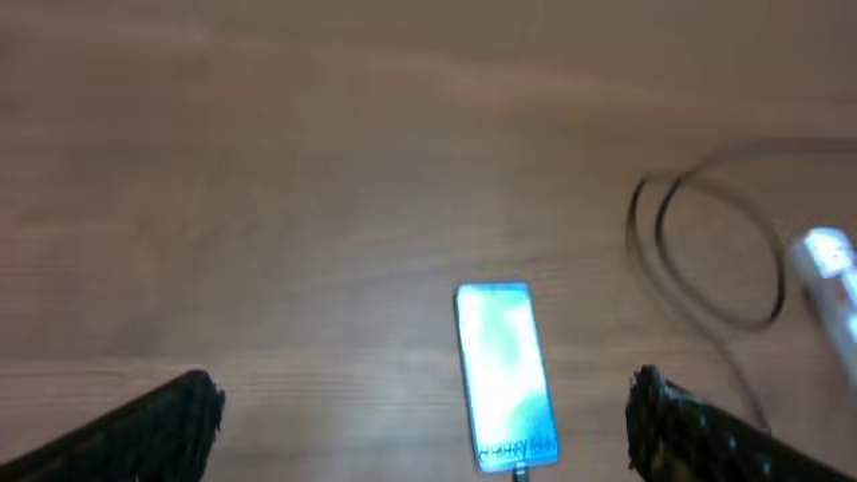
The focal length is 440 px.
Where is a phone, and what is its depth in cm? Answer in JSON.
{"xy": [513, 422], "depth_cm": 37.3}
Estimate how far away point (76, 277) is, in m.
0.355
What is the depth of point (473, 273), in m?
0.431
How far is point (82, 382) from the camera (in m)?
0.326
